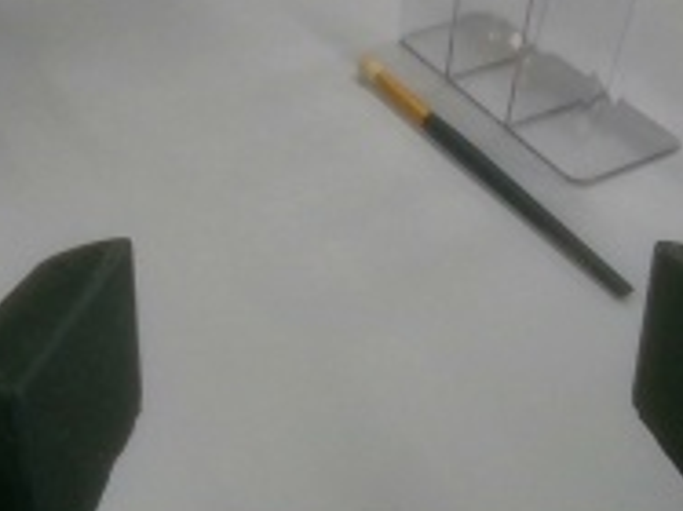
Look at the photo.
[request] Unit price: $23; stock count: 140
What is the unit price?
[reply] The unit price is $23.
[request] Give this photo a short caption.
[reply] A slim dark-handled tool lies beside a clear plastic holder on a pale surface.
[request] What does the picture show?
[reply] Two dark gripper fingers frame a whitish surface holding a thin stick with a dark handle and a golden section, next to a clear divided stand.
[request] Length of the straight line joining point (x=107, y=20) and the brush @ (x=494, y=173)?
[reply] approximately 0.205 meters
